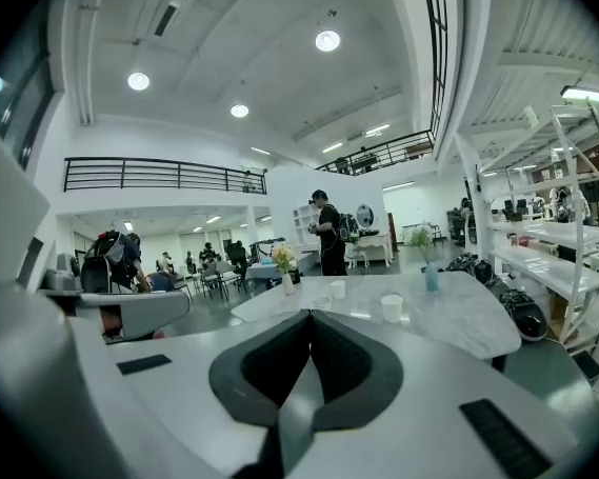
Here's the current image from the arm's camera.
**Question:** From the camera's viewpoint, is the surface at x=376, y=214 closer in than the surface at x=274, y=126?
**Answer:** yes

**Question:** Roughly how far is the surface at x=274, y=126 from the surface at x=212, y=207 in the actual scene?
**Answer:** 4.12 m

**Question:** How far away from the viewer does the surface at x=199, y=321 sit?
**Answer:** 2.25 m

